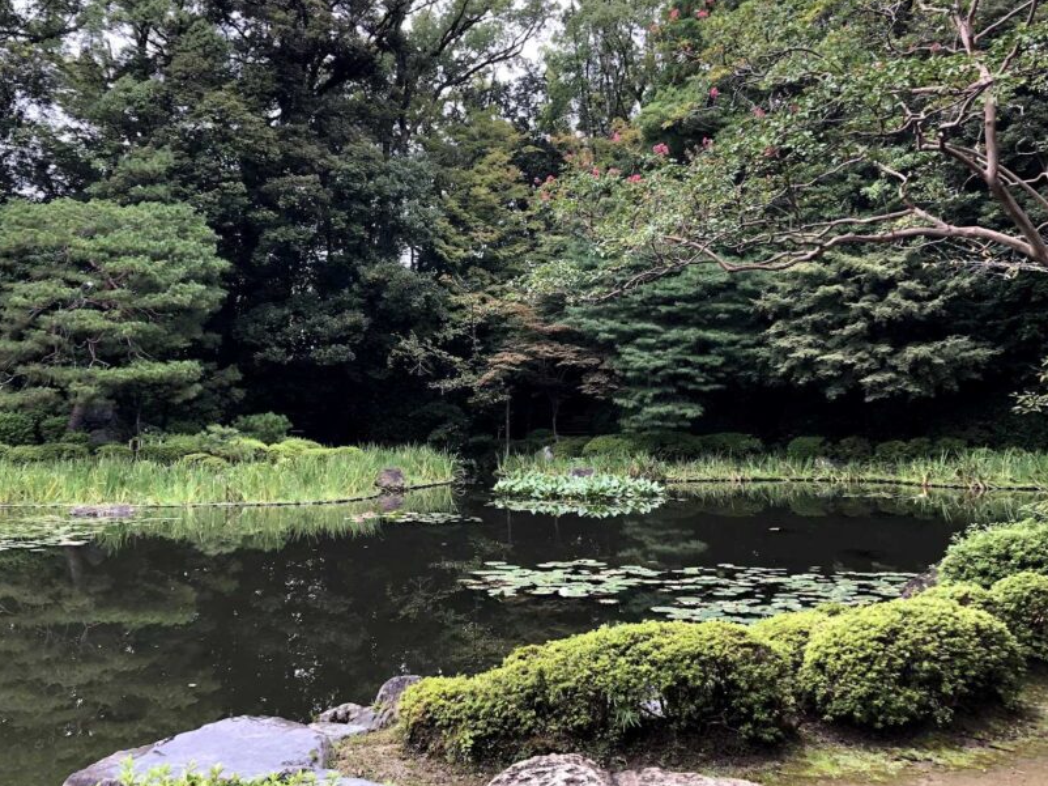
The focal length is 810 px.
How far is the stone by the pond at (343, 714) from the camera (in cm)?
362.0
